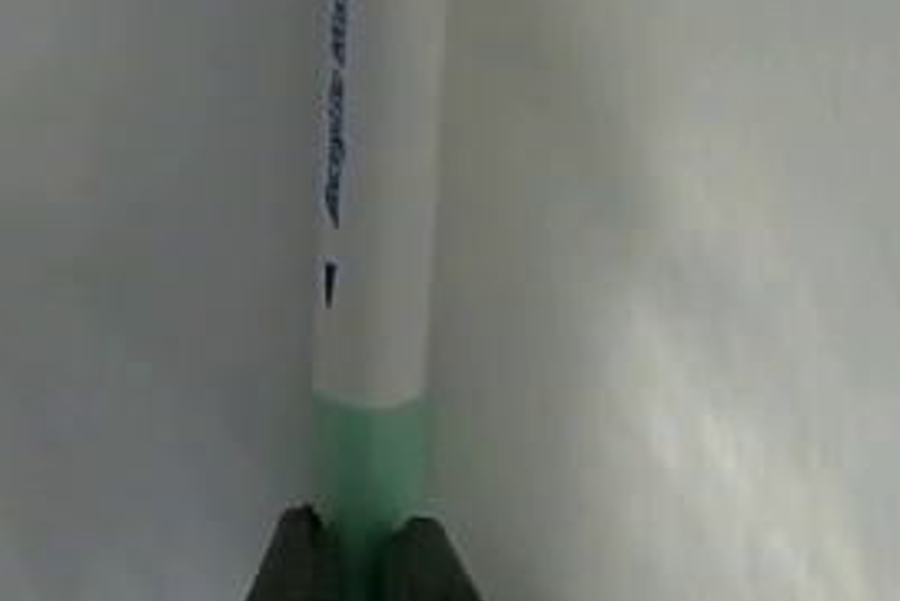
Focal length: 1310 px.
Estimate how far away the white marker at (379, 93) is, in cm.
13.4
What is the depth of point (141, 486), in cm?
15.6
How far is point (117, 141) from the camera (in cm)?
14.8
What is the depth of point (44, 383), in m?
0.154
